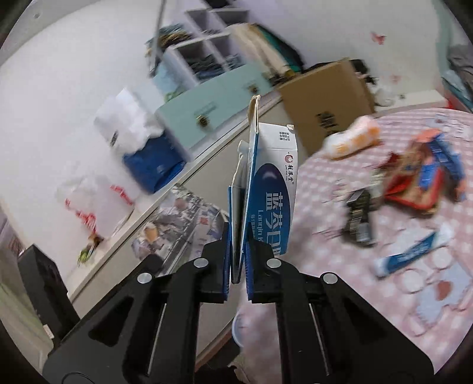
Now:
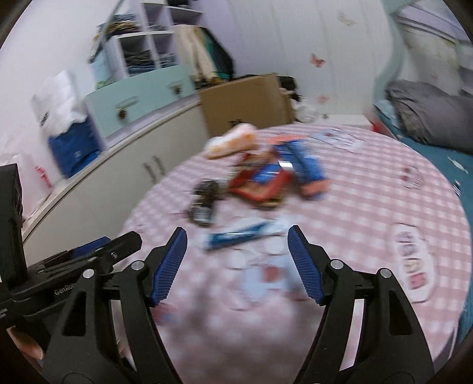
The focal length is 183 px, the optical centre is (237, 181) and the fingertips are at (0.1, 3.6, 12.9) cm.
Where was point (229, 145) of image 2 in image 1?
[356, 143]
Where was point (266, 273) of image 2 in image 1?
[438, 290]
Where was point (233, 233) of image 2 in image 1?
[410, 252]
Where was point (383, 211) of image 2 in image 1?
out of view
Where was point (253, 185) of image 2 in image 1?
[417, 192]
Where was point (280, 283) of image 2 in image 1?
[450, 297]
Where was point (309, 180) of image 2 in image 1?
[459, 180]
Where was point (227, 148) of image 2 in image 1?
[353, 146]
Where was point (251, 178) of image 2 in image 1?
[413, 184]
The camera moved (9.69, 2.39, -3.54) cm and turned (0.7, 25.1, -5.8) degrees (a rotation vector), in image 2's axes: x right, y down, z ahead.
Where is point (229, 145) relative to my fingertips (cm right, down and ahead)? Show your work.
Same point in image 1: (356, 143)
Lens distortion: too large to triangulate
Depth ≈ 37.0 cm
Right of the camera = (x − centre x) × depth / focal length = (229 − 237) × 37.0 / 183 = -1.6 cm
Down from the camera = (y − centre y) × depth / focal length = (145 − 181) × 37.0 / 183 = -7.3 cm
Offset = (right, down, depth) − fingertips = (-1.6, -7.3, 37.0) − (0.1, 3.6, 12.9) = (-1.7, -10.9, 24.1) cm
Between the fingers? no
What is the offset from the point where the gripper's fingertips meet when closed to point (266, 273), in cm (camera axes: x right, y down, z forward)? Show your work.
Same point in image 1: (438, 290)
Lens distortion: too large to triangulate
Depth ≈ 15.2 cm
Right of the camera ≈ 2.7 cm
Down from the camera ≈ 8.5 cm
Offset = (right, down, depth) − fingertips = (2.7, 8.5, 15.2) − (0.1, 3.6, 12.9) = (2.6, 4.9, 2.3) cm
Between the fingers? no
